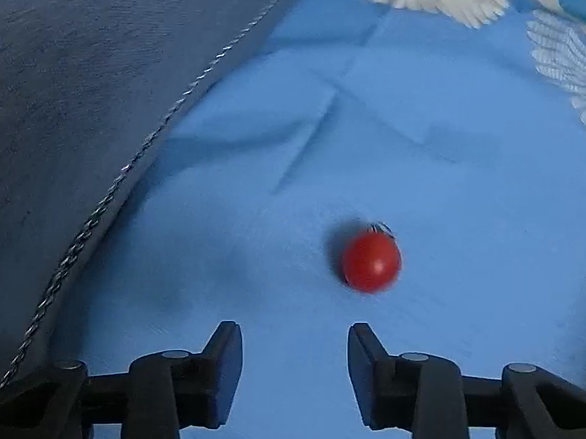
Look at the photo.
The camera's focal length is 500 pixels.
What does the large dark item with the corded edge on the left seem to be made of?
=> Fabric
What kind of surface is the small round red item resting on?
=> A blue cloth
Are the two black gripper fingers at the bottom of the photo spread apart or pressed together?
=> The gripper fingers are spread apart.
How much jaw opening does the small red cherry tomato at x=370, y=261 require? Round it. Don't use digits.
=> Three centimetres.
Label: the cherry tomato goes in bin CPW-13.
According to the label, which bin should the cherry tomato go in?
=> The cherry tomato should go in bin CPW-13.
